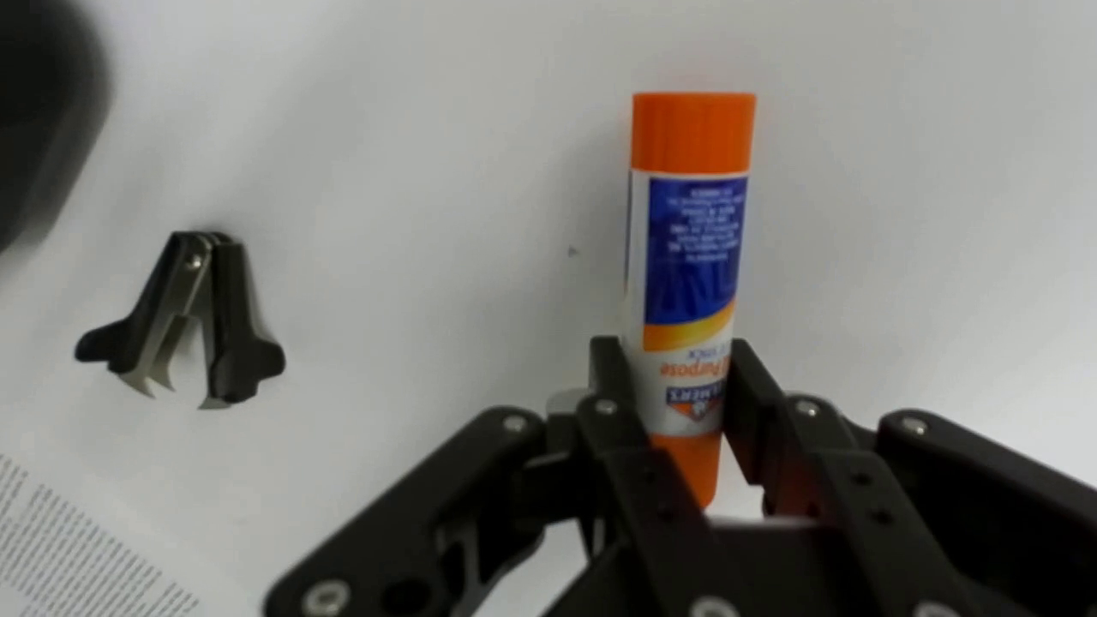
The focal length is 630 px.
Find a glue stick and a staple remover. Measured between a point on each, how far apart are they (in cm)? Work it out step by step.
Glue stick: at (691, 125), depth ≈ 12.9 cm
Staple remover: at (195, 288), depth ≈ 20.0 cm
Difference in the image plane ≈ 14.5 cm
Depth difference = 20.0 − 12.9 = 7.1 cm
Distance = √(difference in the image plane² + depth difference²) = √(14.5² + 7.1²) = 16.1 cm
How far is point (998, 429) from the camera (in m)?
0.18
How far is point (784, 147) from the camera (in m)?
0.16
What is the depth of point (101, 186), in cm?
20.8
